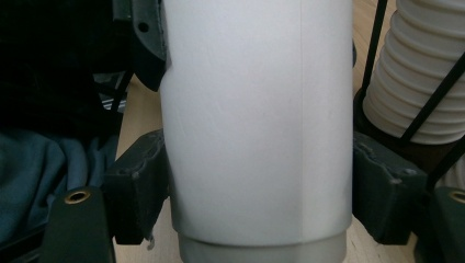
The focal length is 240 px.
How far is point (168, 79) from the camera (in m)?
0.075
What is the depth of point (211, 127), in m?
0.068
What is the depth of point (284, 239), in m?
0.067
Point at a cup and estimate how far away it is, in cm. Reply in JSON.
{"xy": [258, 119], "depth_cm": 6.5}
